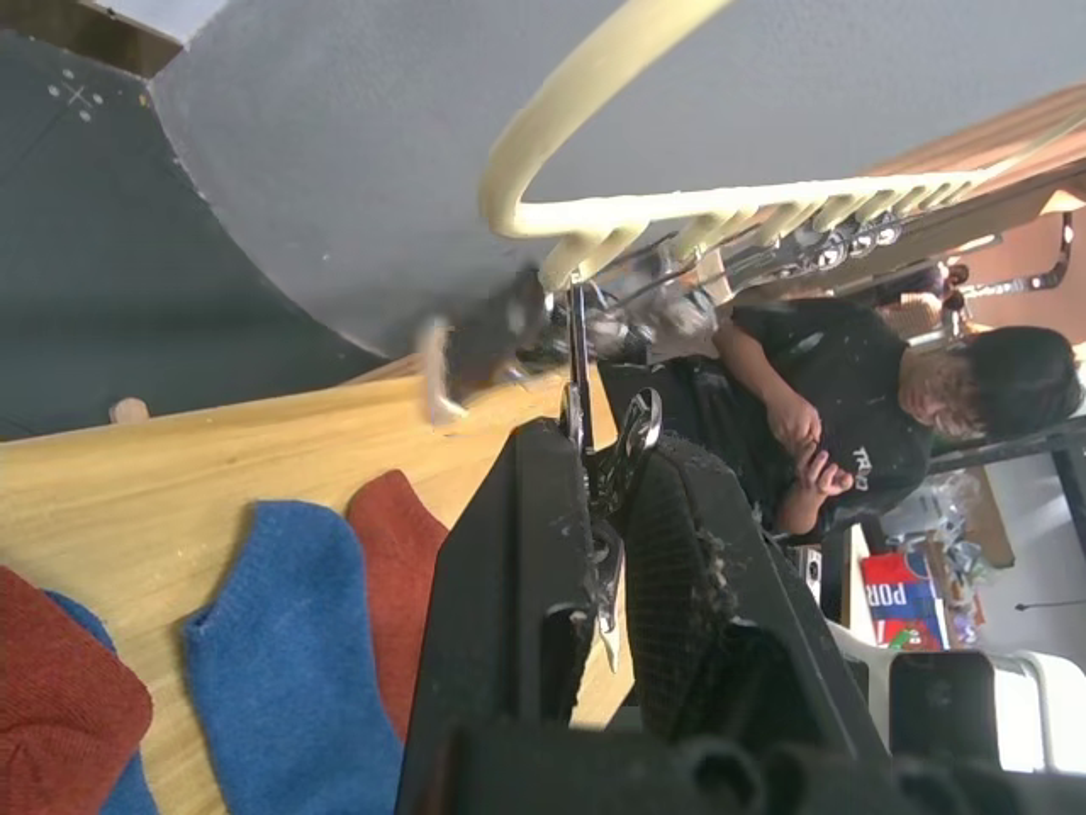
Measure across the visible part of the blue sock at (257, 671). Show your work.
Real size ~ 8.0 cm
Endpoints: (191, 685), (371, 648)
Size in the image = sqrt((371 - 191)**2 + (685 - 648)**2) = 184 px
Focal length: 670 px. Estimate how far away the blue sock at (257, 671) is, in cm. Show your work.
Depth = focal length * real size / size in the image = 670 * 8.0 / 184 = 29.1 cm
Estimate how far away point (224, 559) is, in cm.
27.8
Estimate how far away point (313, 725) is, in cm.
27.7
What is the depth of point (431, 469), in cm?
38.7
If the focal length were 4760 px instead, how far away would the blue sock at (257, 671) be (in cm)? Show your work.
Depth = focal length * real size / size in the image = 4760 * 8.0 / 184 = 207.0 cm
